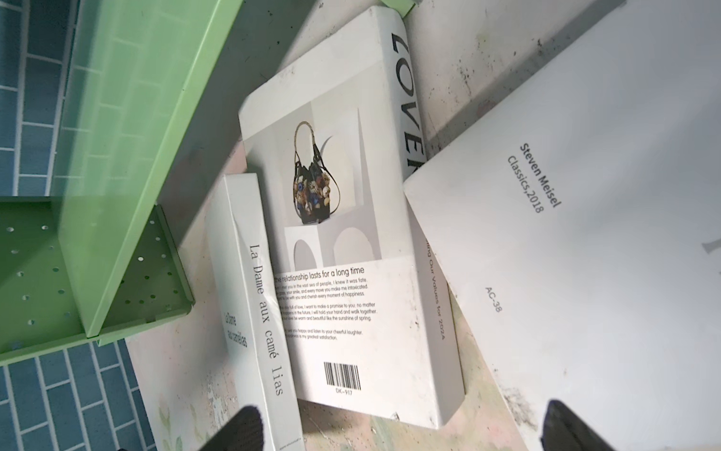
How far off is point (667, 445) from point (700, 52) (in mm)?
158

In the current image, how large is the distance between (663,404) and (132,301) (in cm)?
58.3

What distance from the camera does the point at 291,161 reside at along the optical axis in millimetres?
280

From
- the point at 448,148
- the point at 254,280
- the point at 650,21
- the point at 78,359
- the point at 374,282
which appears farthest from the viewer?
the point at 78,359

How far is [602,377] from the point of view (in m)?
0.142

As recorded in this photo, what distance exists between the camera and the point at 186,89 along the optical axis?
21.1 centimetres

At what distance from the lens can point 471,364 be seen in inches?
9.03

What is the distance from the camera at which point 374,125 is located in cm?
22.0

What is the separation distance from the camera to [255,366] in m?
0.283

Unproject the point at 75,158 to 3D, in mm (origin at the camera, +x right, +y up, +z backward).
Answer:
(-301, 67, -386)

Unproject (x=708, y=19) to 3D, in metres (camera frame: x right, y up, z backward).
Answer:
(0.133, 0.074, -0.111)

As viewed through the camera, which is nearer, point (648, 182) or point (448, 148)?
point (648, 182)

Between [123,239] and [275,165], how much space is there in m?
0.150

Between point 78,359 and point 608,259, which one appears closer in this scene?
point 608,259

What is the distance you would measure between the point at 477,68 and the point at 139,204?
27.5cm

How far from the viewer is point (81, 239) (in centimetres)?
40.6

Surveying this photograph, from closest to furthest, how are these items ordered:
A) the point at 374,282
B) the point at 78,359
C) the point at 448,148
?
the point at 448,148 → the point at 374,282 → the point at 78,359

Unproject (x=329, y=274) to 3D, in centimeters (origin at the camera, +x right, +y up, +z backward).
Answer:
(-2.2, -3.8, -26.1)

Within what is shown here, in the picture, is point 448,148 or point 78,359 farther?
point 78,359

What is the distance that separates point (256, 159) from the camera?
313 mm

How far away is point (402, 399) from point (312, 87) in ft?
0.740

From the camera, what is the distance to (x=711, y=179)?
0.113 meters

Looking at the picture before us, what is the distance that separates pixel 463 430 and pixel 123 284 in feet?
1.621
